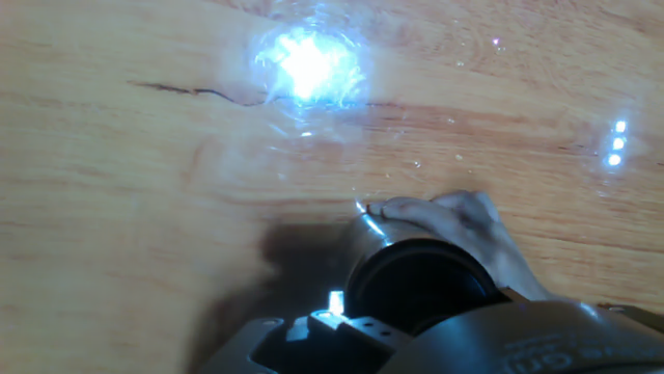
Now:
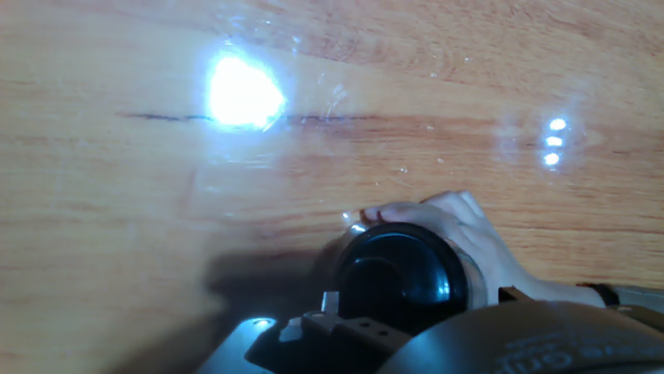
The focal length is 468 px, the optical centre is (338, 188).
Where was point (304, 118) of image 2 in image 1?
[316, 101]
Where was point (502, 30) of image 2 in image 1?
[543, 20]
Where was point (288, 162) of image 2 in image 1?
[297, 145]
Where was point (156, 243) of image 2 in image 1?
[158, 214]
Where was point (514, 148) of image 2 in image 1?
[543, 150]
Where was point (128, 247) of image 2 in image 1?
[130, 216]
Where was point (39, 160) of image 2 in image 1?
[52, 122]
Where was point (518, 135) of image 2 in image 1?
[549, 137]
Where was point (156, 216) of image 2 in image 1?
[159, 188]
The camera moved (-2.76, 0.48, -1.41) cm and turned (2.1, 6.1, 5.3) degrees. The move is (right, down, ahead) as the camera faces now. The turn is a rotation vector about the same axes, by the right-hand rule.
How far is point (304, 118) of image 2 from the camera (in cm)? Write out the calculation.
Match in image 1: (316, 101)
Lens distortion: small
Without the rotation = (316, 101) rotated by (-2.1, -6.1, -5.3) degrees = (259, 122)
Disparity in x = 259 − 304 = -45 px
Pixels from centre = 259 − 338 = -79 px
Depth = (focal length × move right − pixels from centre × move ahead) / disparity = (468 × (-2.76) − (-79) × (-1.41)) / (-45) = (-1291.68 − 111.39) / (-45) = -1403.07 / (-45) = 31.2 cm
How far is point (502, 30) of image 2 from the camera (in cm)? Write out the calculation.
Match in image 1: (543, 20)
Lens distortion: small
Without the rotation = (543, 20) rotated by (-2.1, -6.1, -5.3) degrees = (469, 30)
Disparity in x = 469 − 502 = -33 px
Pixels from centre = 469 − 338 = 131 px
Depth = (focal length × move right − pixels from centre × move ahead) / disparity = (468 × (-2.76) − 131 × (-1.41)) / (-33) = (-1291.68 − (-184.71)) / (-33) = -1106.97 / (-33) = 33.5 cm
